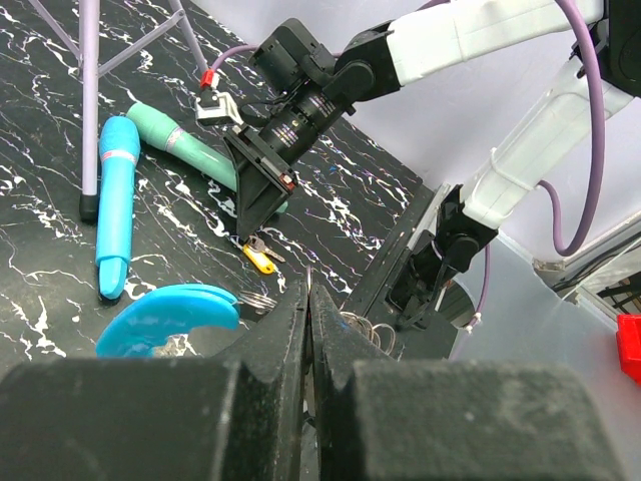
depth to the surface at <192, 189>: 0.511m
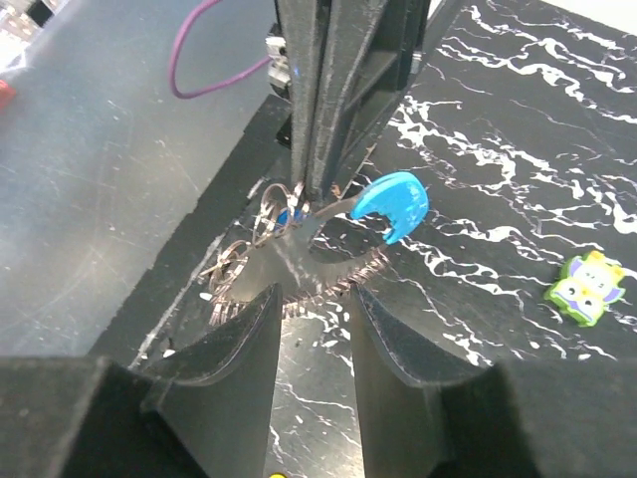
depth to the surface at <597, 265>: 0.395m
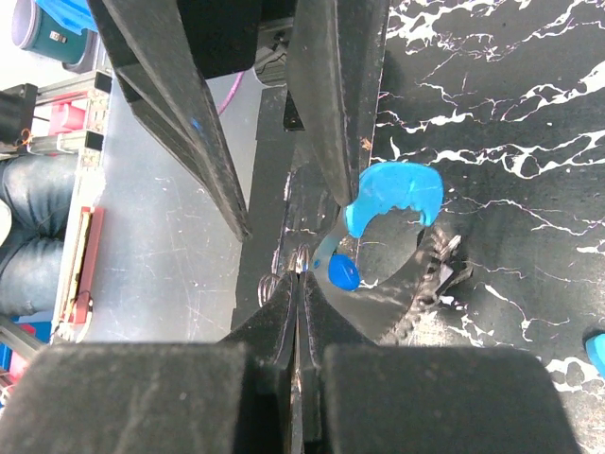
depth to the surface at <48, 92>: 0.780m
